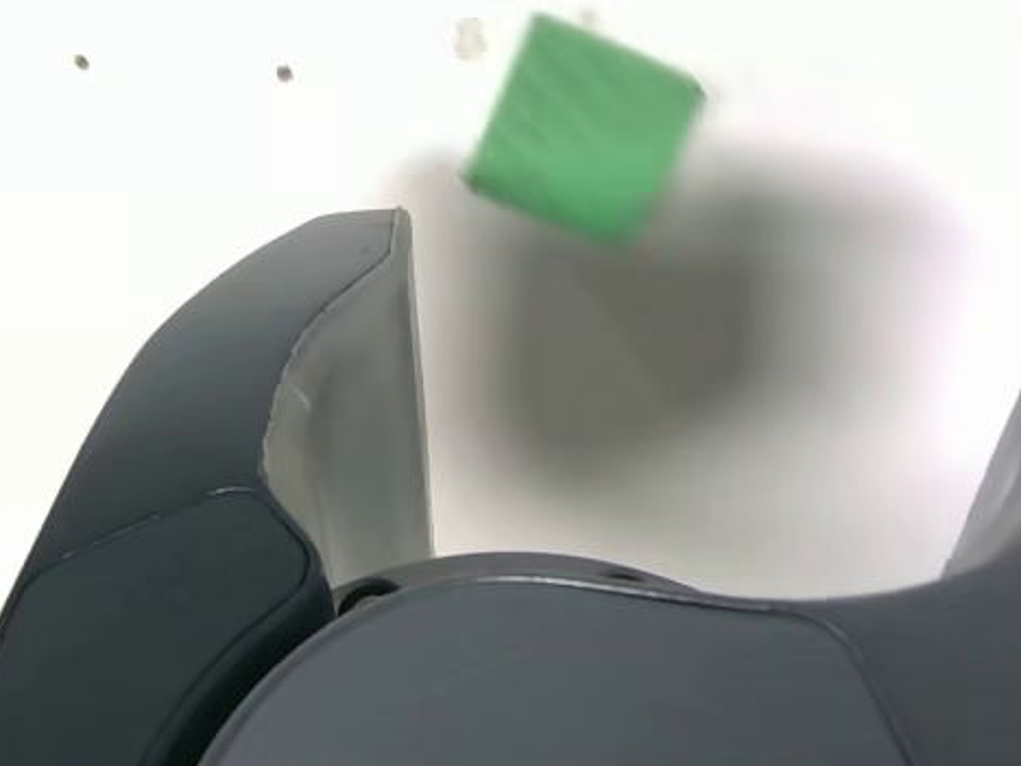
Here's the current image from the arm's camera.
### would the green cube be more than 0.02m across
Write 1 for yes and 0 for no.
1

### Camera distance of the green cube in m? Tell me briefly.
0.184m.

